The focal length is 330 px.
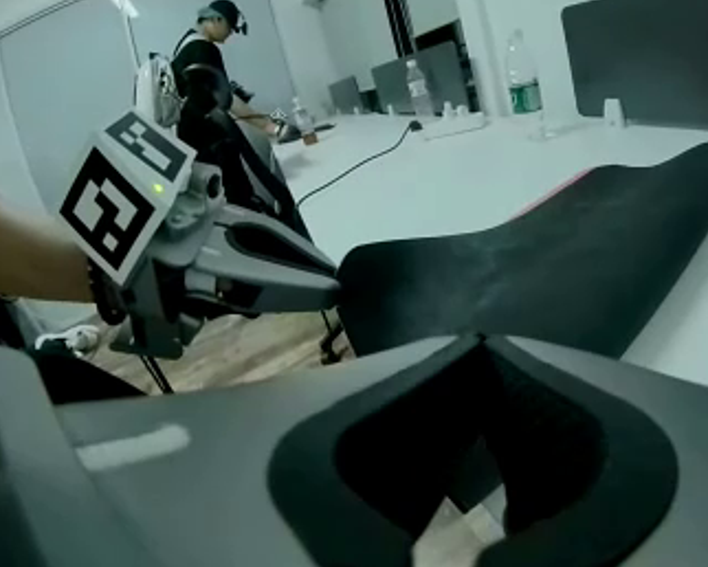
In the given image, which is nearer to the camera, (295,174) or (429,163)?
(429,163)

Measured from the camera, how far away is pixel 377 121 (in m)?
1.402

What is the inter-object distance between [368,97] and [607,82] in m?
1.632

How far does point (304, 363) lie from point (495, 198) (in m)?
1.275

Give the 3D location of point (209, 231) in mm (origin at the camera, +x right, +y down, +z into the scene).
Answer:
(-99, -31, 236)

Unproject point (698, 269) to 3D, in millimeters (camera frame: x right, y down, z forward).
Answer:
(259, 10, 172)

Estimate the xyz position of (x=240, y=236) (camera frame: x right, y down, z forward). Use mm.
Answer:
(-86, -32, 264)

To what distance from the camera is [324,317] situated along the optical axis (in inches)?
66.05

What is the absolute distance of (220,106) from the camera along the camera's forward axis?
0.897 metres

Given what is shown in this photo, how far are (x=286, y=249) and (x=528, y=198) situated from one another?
29.4 centimetres

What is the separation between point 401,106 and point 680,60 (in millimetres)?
1188

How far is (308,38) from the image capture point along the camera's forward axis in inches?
91.91

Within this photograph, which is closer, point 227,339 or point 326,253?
point 326,253

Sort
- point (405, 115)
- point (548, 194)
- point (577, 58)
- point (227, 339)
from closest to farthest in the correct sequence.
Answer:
point (548, 194) < point (577, 58) < point (405, 115) < point (227, 339)

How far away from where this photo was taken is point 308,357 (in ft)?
5.086

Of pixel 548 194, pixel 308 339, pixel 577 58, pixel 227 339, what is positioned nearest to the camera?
pixel 548 194

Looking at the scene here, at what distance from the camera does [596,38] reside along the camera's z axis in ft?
1.185

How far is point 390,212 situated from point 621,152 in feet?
1.234

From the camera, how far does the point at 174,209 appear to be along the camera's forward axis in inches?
8.38

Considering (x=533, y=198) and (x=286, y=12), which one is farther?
(x=286, y=12)

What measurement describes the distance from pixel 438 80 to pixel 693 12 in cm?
81.3

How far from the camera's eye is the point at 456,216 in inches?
16.31

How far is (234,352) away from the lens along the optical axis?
1786 mm
